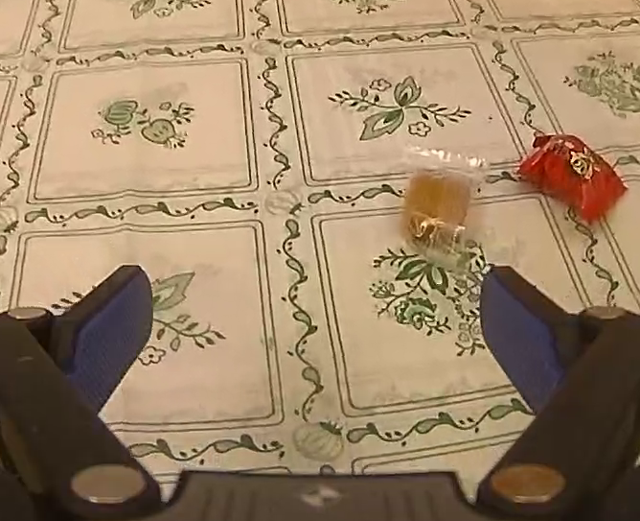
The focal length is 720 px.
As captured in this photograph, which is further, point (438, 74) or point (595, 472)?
point (438, 74)

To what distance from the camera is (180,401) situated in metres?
0.20

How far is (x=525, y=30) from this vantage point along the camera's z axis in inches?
12.21

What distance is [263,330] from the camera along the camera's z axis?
0.720 ft

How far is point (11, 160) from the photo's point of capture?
10.09 inches

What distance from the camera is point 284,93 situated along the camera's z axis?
28.2 cm

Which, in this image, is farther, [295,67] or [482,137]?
[295,67]

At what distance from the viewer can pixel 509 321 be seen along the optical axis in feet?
0.40

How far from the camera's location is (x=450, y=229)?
0.758ft

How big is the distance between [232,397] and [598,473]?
14.8 cm

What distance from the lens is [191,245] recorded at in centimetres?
23.8

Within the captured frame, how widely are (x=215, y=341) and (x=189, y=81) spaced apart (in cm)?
12.2

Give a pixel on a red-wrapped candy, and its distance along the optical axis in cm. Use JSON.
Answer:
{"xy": [572, 171], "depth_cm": 23.7}

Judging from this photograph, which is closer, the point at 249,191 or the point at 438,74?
the point at 249,191

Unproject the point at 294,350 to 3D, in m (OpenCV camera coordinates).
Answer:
(-0.008, 0.027, 0.216)

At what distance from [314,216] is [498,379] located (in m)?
0.08

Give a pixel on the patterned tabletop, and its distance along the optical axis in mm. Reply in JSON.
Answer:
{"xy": [147, 35], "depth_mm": 303}

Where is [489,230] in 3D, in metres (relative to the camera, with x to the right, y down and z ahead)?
(0.058, -0.009, 0.243)

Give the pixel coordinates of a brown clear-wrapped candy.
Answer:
(437, 205)

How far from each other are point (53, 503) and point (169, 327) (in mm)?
156
